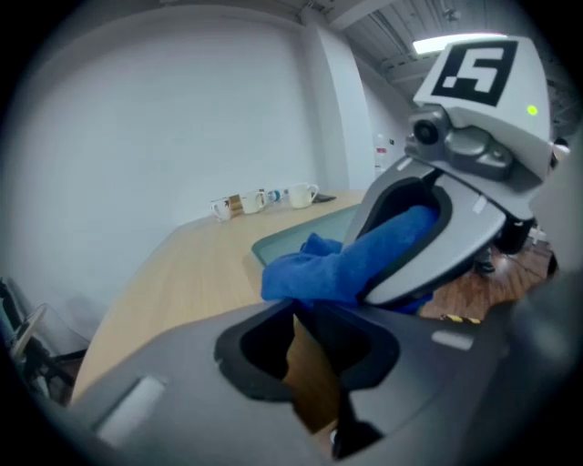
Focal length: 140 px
What's the camera depth reading for the cloth at column 313, row 272?
About 3.4 in

Does pixel column 222, row 275 or pixel column 411, row 155 sit farther from the camera?
Pixel column 222, row 275

How far is pixel column 266, row 112 from the cloth at column 313, row 272?
About 46.6 in

Next, the distance between pixel column 387, row 278 and pixel column 411, row 155.
About 3.9 in

